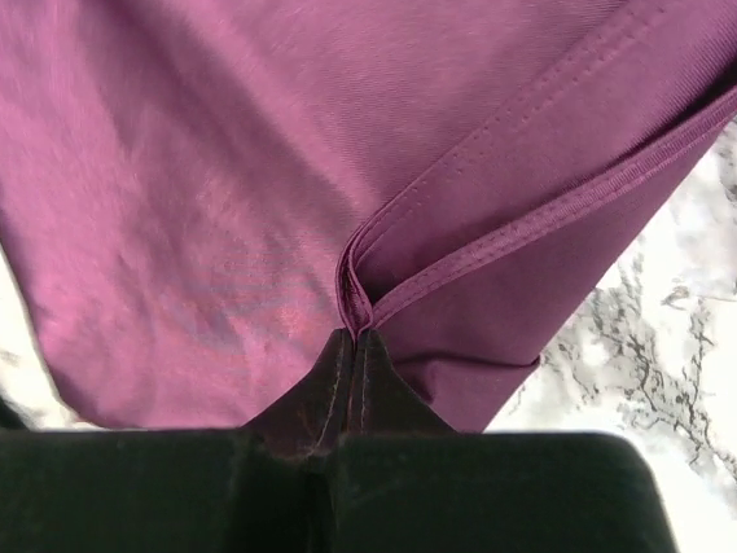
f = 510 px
**Question:** depth check: the surface at (373, 146) beyond the surface at (626, 25)? Format: JSON
**Answer:** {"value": true}

**Question:** How much distance lies between the surface at (280, 137) and the surface at (626, 25), point to point? Report lengths in centimeters. Format: JSON
**Answer:** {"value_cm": 9}

**Question:** In terms of distance to the camera, which is greater: the surface at (473, 174) or the surface at (560, 358)? Format: JSON
**Answer:** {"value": "surface at (560, 358)"}

**Question:** Which is more close to camera, the surface at (442, 430) or the surface at (665, 128)? Format: JSON
**Answer:** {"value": "surface at (442, 430)"}

**Question:** Tell me the distance from the camera to the surface at (280, 137). Report lengths in centimeters. Format: JSON
**Answer:** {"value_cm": 15}

